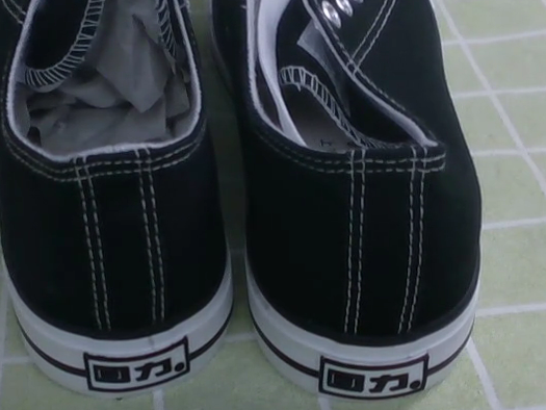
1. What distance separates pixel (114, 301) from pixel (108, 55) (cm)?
8.4 cm
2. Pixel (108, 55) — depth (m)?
0.297 m
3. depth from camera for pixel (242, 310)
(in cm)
30.6 cm
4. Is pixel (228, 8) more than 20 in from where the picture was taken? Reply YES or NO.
NO
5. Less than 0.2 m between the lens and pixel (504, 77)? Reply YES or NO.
NO
